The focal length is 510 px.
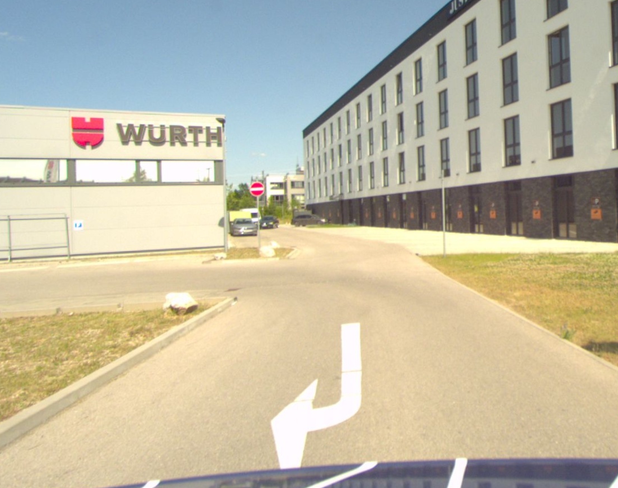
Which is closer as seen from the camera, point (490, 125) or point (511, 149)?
point (511, 149)

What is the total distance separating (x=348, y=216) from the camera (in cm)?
5871

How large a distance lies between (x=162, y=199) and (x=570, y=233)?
18950 mm

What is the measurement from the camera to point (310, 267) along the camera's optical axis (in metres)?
17.7

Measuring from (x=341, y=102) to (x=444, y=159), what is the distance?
2896 cm

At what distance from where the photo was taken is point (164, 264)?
22.2m

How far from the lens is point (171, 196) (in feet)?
89.0

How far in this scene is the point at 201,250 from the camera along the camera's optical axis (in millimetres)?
27560

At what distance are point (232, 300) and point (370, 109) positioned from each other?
130 feet

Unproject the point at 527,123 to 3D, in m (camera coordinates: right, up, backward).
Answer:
(10.36, 5.69, -22.39)

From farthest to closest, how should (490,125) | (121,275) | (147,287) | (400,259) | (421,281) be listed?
(490,125)
(121,275)
(400,259)
(147,287)
(421,281)

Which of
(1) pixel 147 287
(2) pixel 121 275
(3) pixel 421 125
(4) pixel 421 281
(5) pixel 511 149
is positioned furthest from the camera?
(3) pixel 421 125

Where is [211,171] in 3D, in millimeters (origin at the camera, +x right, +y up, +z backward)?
(-4251, 3608, -27428)

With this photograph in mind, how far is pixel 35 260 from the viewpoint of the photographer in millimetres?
26549

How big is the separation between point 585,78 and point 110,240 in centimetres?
2210

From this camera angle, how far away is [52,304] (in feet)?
48.5

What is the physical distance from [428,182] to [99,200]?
19.3m

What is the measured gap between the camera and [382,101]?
147 ft

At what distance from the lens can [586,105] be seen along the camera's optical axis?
18203 millimetres

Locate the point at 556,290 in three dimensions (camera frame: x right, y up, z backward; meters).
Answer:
(4.61, -0.92, -8.84)

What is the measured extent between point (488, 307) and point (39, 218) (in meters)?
22.9

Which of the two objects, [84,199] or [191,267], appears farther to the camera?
[84,199]

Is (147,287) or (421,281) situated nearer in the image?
(421,281)
